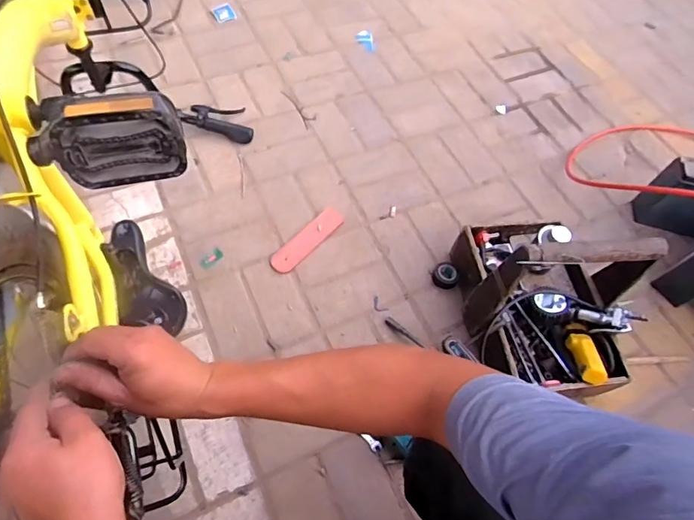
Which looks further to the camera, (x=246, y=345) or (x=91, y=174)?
(x=246, y=345)

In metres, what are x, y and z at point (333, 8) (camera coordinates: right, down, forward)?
(-0.041, -0.757, 1.368)

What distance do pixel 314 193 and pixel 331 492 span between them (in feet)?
2.02

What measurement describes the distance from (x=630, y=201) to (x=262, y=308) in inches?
33.97

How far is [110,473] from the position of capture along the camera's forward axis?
331 mm

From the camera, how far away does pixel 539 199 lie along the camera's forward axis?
1.09 metres

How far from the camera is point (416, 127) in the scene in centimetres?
116.1

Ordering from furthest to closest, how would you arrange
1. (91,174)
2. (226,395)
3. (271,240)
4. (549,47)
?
(549,47) → (271,240) → (226,395) → (91,174)

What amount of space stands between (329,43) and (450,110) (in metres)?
0.40

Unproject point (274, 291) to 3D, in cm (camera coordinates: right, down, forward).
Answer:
(-14.7, 6.5, 91.0)

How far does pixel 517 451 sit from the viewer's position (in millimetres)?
311

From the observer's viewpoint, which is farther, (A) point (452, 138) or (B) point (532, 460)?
(A) point (452, 138)

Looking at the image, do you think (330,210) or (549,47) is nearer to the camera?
(330,210)

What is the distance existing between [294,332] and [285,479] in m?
0.26

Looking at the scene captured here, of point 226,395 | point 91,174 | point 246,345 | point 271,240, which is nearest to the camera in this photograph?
point 91,174

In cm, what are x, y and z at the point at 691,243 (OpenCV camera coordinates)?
(80.7, -3.8, 107.1)

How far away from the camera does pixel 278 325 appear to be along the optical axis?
0.88 meters

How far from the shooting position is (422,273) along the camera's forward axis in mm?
971

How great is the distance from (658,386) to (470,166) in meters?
0.61

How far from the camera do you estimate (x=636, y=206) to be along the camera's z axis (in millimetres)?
1052

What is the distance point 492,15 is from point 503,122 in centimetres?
44.4

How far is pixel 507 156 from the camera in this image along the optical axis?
1141mm

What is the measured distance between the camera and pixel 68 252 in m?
0.43
